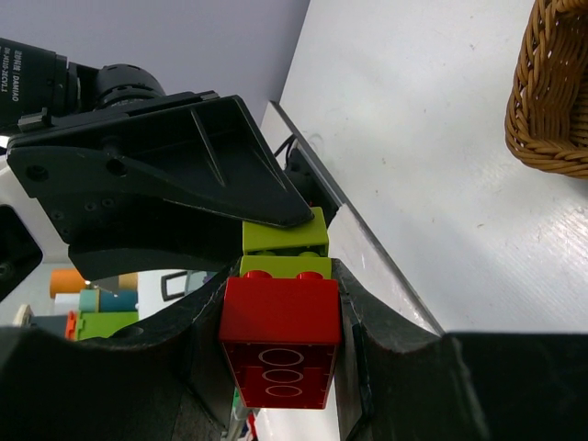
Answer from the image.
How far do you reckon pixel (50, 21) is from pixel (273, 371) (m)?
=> 0.754 m.
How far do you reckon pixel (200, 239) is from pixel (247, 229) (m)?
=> 0.053 m.
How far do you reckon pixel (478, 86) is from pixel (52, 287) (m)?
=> 3.005 m.
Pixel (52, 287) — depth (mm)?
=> 2550 mm.
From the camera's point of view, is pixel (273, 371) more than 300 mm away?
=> No.
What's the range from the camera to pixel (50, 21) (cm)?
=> 60.8 cm.
